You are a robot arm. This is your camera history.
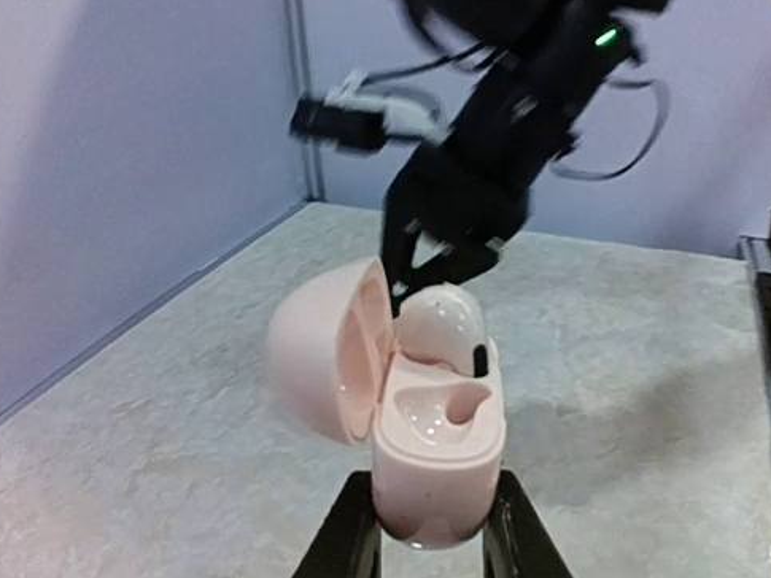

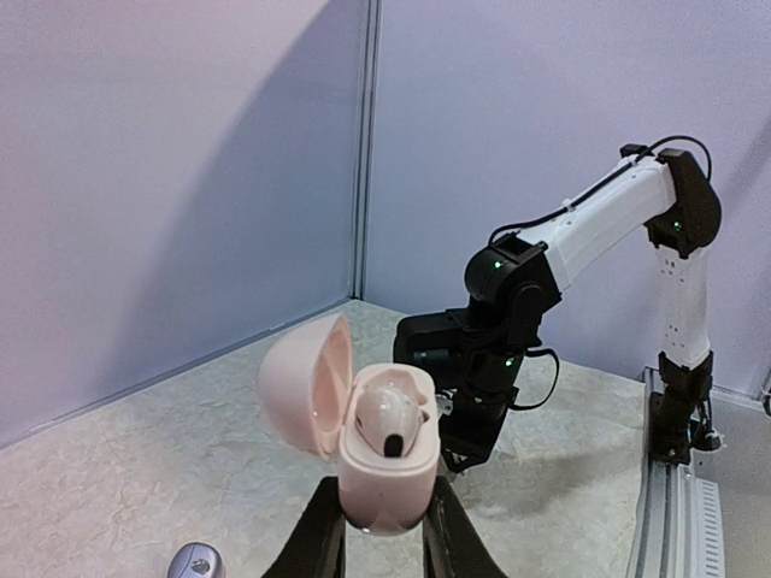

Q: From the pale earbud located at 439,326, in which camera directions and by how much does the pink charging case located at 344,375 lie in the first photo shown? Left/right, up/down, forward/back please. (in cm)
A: left by 1.5; down by 0.4; back by 1.8
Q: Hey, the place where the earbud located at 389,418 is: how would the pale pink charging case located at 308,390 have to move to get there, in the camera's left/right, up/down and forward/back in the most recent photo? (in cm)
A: right by 1.5; down by 0.6; forward by 0.3
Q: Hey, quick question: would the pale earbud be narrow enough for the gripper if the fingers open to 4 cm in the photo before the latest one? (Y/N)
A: Y
